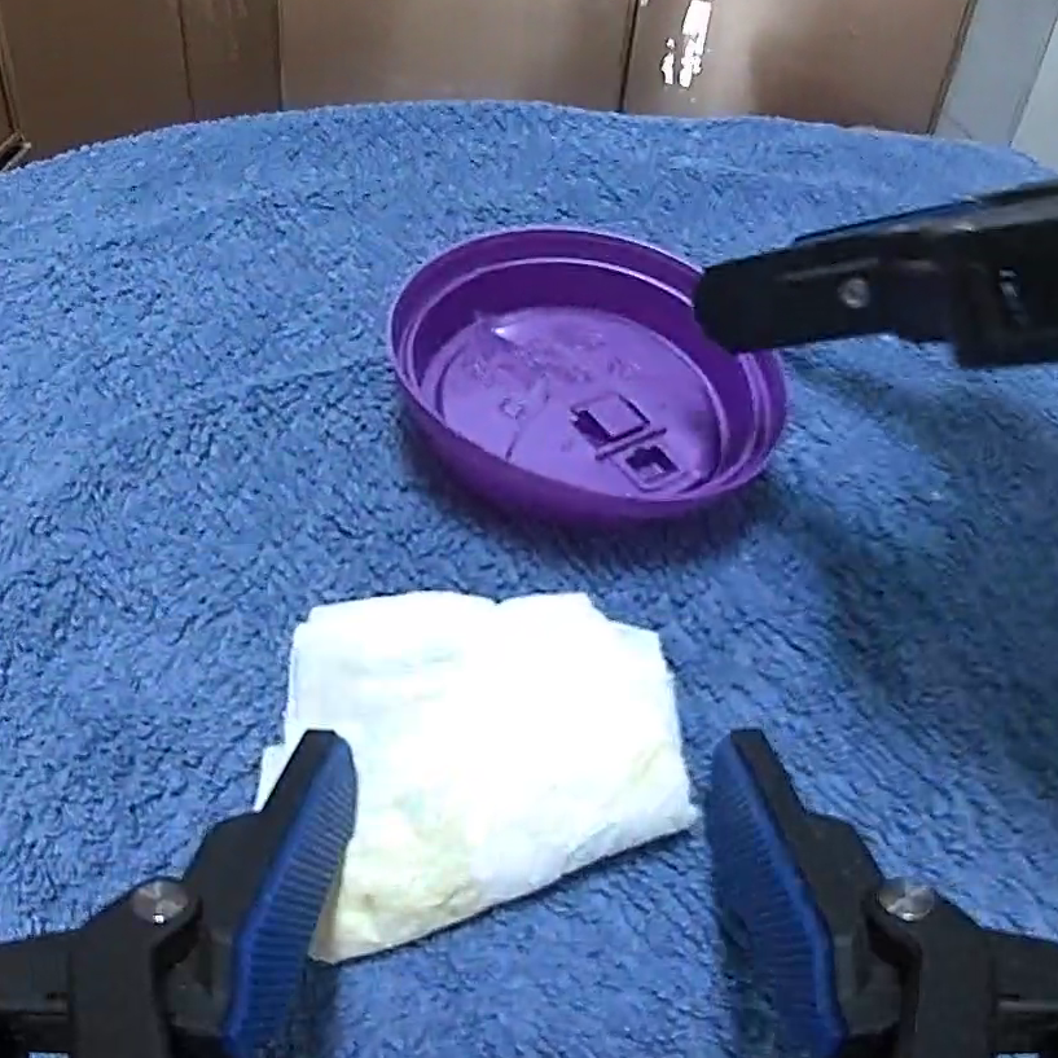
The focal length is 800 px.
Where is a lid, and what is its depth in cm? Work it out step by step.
Location: (584, 390)
Endpoints: (391, 359), (788, 399)
Size in the image = √((788 - 391)² + (399 - 359)²) = 399 px
Actual size ≈ 8.6 cm
Depth = focal length × actual size / size in the image = 800 × 8.6 / 399 = 17.2 cm
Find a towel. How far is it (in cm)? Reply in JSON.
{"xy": [55, 466], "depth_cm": 16.0}
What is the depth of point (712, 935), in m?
0.115
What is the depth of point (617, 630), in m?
0.134
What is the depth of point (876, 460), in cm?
18.3
